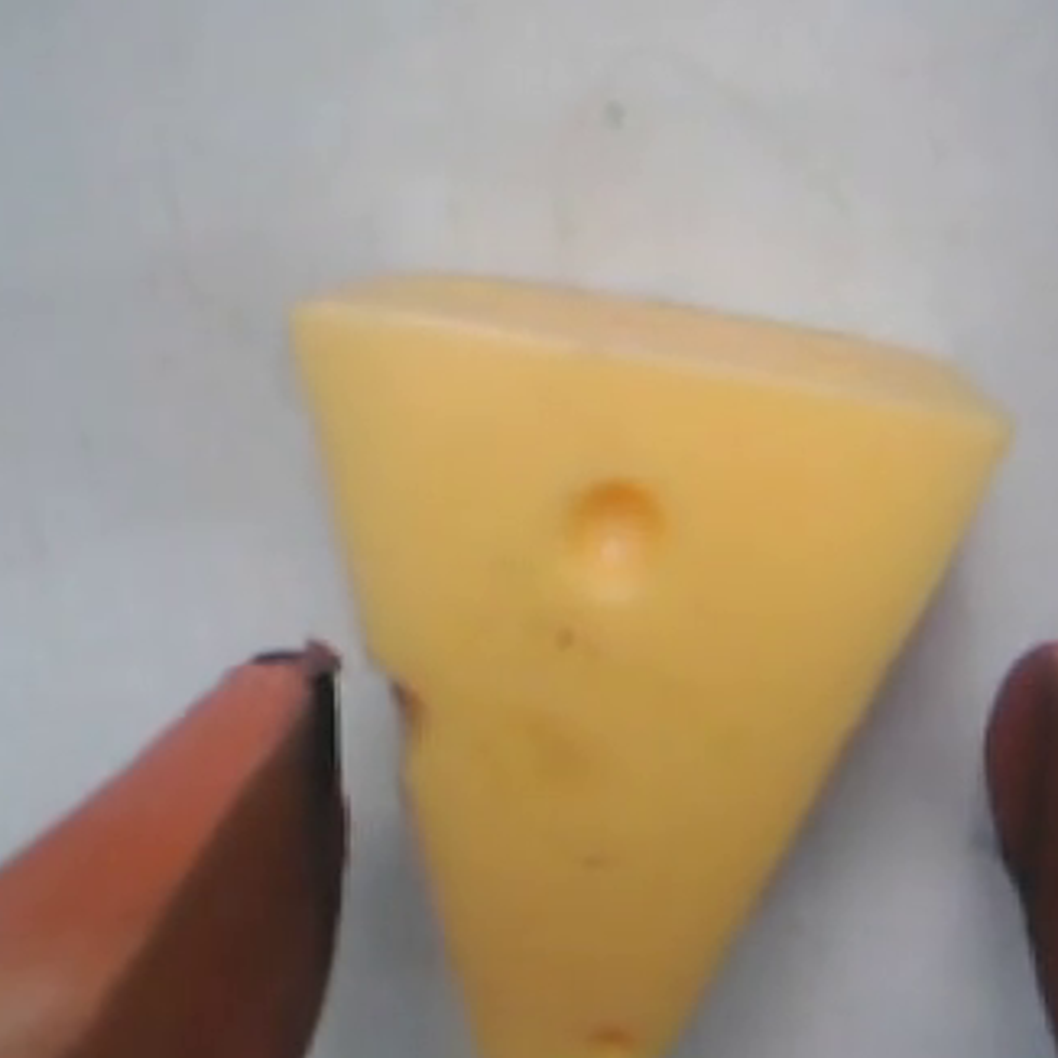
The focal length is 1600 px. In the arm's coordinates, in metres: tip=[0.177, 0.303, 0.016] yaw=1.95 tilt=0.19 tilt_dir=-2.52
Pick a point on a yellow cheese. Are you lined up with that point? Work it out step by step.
Yellow cheese: pixel (627, 666)
Going straight down, the gripper lands at: (691, 762)
Offset right in the image ≈ -0.004 m
Offset up in the image ≈ 0.010 m
Image right, in the arm's axes = (cos(yaw), sin(yaw)) = (cos(1.95), sin(1.95)) = (-0.370, 0.929)
Image up, in the arm's axes = (-sin(yaw), cos(yaw)) = (-0.929, -0.370)
Move = offset right · image right + offset up · image up = -0.004 · (-0.370, 0.929) + 0.010 · (-0.929, -0.370) = (-0.008, -0.007) m
Goal = tip + move = (0.177, 0.303) + (-0.008, -0.007) = (0.169, 0.296) m
Length of the move = √((-0.008)² + (-0.007)²) = 0.011 m
Lined up (within 0.02 m)? 0.011 < 0.02, so yes
